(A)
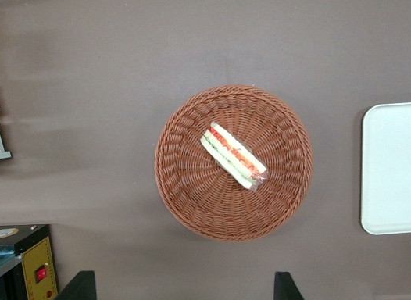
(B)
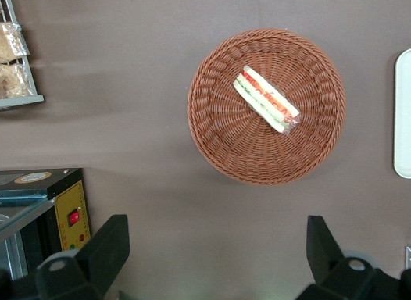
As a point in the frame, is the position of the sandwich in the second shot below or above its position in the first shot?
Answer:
Above.
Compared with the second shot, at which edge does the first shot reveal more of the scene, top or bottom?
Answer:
Top.
